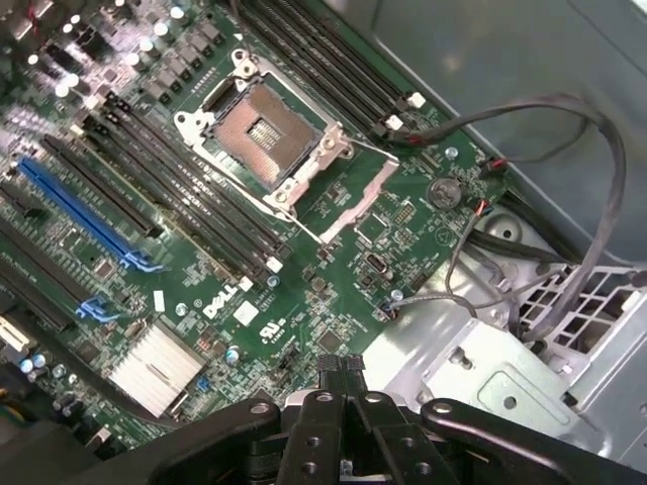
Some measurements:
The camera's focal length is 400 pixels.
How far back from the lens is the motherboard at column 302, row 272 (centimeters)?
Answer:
26.1 cm
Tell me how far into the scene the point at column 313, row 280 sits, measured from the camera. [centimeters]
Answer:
26.2 cm
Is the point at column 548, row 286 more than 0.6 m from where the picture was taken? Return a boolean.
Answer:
false
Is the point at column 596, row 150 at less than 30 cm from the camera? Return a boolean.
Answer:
true
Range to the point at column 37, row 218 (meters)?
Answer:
0.256 m
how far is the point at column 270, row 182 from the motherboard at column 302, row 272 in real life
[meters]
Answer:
0.062 m
